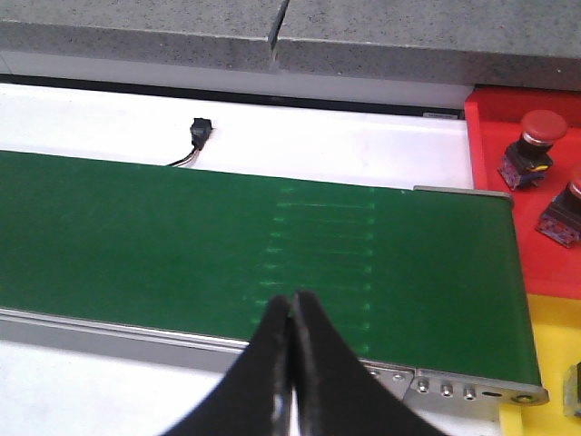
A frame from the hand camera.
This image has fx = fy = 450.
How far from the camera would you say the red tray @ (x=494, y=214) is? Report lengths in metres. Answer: 0.350 m
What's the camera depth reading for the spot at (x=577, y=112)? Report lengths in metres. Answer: 0.480 m
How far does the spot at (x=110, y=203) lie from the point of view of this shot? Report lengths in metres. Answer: 0.376 m
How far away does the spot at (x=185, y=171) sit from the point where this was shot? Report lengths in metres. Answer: 0.393 m
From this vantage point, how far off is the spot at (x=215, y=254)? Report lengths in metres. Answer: 0.341 m
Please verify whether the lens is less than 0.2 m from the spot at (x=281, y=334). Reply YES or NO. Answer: YES
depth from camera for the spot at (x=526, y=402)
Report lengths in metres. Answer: 0.283 m
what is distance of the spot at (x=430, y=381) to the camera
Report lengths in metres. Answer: 0.282 m
